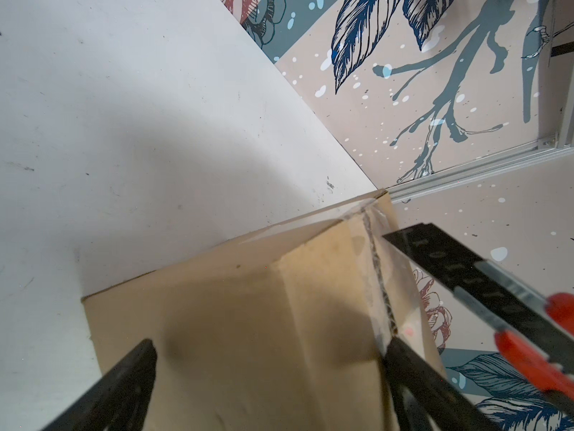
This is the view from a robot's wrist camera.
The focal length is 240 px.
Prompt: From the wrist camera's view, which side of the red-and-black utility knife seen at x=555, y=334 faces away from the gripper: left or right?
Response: right

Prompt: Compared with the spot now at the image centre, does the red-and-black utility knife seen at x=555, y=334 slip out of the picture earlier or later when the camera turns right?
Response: later

